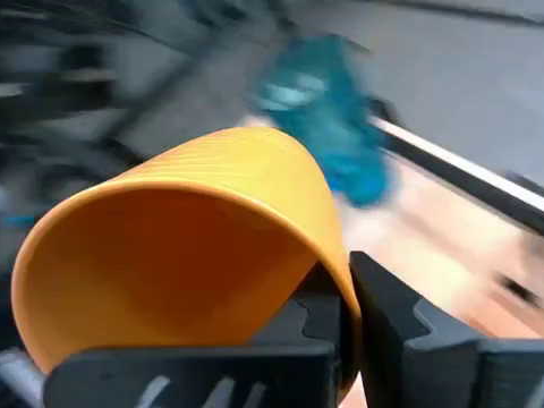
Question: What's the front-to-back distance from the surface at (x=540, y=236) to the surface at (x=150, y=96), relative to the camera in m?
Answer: The surface at (x=150, y=96) is 2.7 m farther back.

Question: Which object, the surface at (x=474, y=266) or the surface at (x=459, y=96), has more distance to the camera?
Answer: Probably the surface at (x=459, y=96).

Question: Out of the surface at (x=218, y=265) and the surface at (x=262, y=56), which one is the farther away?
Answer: That's the surface at (x=262, y=56).

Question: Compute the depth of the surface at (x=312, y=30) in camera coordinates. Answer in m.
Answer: I'd say 2.8 m.

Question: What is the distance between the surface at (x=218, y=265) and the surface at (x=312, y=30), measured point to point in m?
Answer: Estimated: 3.0 m.

